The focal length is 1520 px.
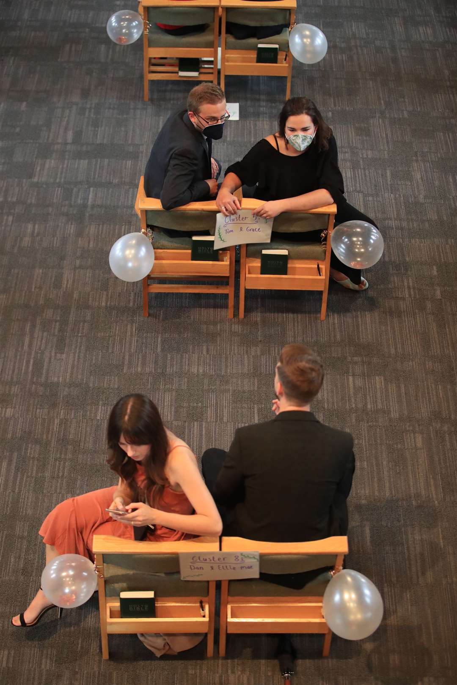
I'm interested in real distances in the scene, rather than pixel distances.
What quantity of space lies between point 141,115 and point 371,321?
3.17 m

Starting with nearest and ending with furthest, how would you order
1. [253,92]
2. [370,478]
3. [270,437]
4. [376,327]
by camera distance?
[270,437], [370,478], [376,327], [253,92]

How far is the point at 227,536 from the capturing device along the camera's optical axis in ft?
16.5

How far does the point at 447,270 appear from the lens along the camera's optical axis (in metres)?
8.74

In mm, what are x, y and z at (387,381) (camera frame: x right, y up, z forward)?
(805, -196, 7656)

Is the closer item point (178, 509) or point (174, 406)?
point (178, 509)

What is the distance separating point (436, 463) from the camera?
22.9 ft

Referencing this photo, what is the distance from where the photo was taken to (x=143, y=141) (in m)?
10.3

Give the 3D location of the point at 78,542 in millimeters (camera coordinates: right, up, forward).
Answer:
(-552, -735, 5562)

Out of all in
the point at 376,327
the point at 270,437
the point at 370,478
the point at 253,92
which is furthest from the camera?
the point at 253,92

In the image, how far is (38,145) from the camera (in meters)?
10.2

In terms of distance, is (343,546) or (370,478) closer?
(343,546)

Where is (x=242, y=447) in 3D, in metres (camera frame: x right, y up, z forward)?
(0.05, -0.34, 4.85)

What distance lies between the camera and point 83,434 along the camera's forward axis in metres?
7.14

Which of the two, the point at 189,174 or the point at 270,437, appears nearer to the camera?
the point at 270,437

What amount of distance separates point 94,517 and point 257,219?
7.55ft

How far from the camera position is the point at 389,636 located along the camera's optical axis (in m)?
5.87

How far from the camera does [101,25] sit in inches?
480

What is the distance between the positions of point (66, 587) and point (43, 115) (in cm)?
631

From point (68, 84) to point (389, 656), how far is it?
6.51m

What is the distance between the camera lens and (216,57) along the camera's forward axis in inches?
405

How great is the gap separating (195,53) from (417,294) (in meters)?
2.78

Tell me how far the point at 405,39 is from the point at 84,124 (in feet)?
9.83
